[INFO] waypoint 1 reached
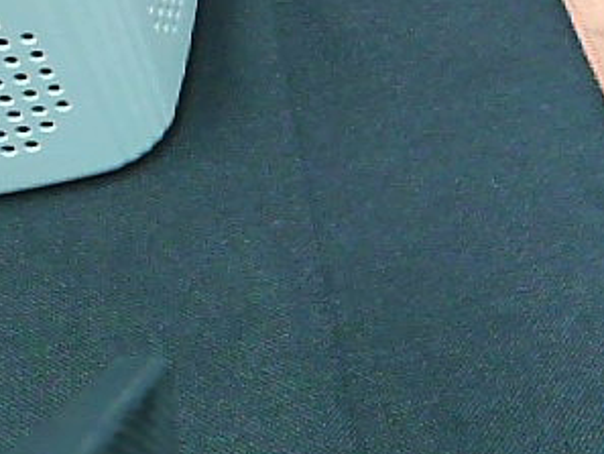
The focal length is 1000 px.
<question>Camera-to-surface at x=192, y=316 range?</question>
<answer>43.2 cm.</answer>
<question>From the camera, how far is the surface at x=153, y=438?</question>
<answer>11.5 cm.</answer>
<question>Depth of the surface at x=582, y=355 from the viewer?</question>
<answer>39.1 cm.</answer>
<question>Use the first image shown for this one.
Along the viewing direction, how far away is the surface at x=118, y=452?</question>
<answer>10.3 cm.</answer>
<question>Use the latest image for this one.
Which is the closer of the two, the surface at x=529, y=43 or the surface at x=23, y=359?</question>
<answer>The surface at x=23, y=359.</answer>
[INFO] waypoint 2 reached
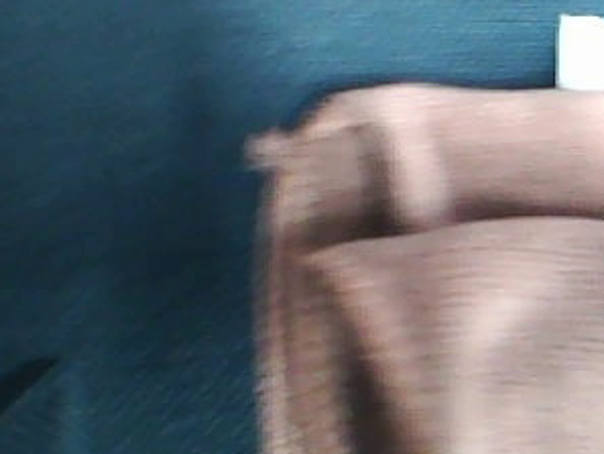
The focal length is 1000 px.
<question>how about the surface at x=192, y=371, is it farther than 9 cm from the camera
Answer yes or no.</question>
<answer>Yes.</answer>
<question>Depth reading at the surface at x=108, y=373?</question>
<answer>15.4 cm.</answer>
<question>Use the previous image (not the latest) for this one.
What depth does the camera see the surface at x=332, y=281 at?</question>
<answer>43.1 cm.</answer>
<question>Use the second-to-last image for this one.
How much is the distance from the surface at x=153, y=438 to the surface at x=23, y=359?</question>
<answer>33.4 cm.</answer>
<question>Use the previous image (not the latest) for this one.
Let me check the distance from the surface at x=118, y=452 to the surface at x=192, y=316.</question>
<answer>33.1 cm.</answer>
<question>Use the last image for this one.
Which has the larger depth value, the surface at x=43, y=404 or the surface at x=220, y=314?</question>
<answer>The surface at x=220, y=314.</answer>
